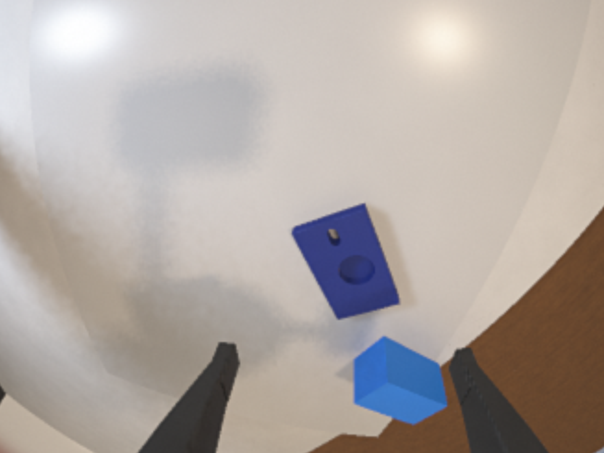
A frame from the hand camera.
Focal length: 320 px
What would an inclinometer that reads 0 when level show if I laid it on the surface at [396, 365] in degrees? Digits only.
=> 90
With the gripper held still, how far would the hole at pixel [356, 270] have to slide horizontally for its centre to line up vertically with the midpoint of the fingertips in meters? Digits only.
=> 0.011
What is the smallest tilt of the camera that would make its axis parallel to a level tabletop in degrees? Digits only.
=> 60
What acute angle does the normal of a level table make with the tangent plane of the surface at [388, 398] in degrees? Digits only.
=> 90
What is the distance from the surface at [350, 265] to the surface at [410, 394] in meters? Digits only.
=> 0.123
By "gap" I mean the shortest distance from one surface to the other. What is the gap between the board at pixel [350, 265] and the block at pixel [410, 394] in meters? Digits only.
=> 0.041
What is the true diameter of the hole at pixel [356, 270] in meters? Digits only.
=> 0.026
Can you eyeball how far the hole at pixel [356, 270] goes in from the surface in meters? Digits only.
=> 0.007
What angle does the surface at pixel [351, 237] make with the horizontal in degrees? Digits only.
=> 1
